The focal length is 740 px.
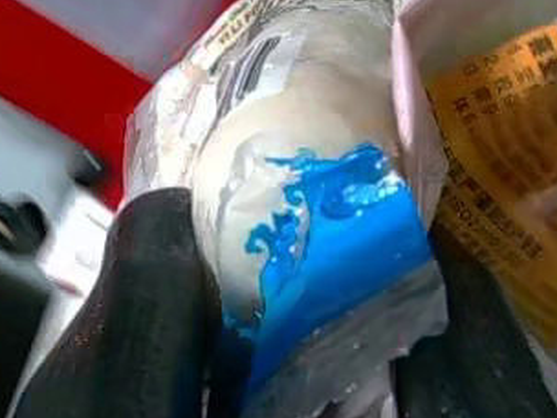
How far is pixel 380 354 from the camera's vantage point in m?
0.064

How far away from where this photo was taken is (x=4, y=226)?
0.502m

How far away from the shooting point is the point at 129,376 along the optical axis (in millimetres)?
60

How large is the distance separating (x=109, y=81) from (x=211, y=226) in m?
0.333

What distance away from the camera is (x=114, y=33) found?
1.205 feet

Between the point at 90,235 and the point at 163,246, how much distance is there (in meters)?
0.387

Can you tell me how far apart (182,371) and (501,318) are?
0.094ft

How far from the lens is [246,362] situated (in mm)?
67

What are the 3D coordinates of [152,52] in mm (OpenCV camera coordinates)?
(-65, -81, 371)

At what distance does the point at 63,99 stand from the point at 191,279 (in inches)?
13.83

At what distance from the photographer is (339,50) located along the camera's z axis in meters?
0.085

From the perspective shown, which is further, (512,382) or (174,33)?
(174,33)

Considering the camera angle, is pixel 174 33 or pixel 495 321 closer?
pixel 495 321

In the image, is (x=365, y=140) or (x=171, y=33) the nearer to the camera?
(x=365, y=140)

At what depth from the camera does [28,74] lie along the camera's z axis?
0.385 m

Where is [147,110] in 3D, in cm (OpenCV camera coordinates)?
(-2.6, -1.9, 14.0)

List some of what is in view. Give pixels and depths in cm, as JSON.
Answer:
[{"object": "bag", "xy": [314, 191], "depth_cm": 6.5}]

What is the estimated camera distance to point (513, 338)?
0.216 ft
